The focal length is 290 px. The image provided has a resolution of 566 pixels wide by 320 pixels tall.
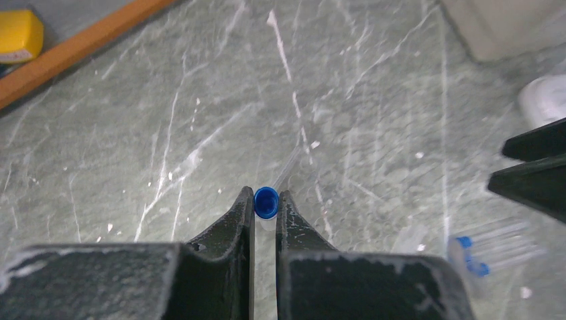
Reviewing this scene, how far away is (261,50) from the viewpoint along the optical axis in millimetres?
326

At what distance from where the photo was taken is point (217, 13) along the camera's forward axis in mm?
336

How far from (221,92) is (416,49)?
239 millimetres

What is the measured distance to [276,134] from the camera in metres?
0.296

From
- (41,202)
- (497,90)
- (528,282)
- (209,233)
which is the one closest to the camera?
(209,233)

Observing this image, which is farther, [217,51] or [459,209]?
[217,51]

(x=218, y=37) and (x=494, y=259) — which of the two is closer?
(x=494, y=259)

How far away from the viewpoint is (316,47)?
1.099ft

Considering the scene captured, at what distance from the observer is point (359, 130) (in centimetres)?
30.7

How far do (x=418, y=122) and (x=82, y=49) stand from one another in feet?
1.155

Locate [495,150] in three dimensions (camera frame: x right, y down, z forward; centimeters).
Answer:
(23.4, -1.0, 31.6)

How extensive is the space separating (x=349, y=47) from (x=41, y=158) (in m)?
0.337

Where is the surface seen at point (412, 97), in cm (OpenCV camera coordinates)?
(14.7, -7.1, 32.7)

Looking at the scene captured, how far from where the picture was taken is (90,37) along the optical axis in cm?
28.4

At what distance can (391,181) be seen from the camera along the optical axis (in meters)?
0.293

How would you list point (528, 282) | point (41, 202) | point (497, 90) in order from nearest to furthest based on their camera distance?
point (41, 202) → point (528, 282) → point (497, 90)

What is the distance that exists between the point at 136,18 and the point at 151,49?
0.033 meters

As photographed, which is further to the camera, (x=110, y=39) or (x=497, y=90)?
(x=497, y=90)

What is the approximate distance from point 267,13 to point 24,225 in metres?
0.325

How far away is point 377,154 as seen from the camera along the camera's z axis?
0.986ft

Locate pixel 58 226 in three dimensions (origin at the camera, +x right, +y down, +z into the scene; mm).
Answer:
(-196, 58, 249)

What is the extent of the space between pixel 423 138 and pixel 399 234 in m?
0.109

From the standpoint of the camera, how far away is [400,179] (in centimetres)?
29.4
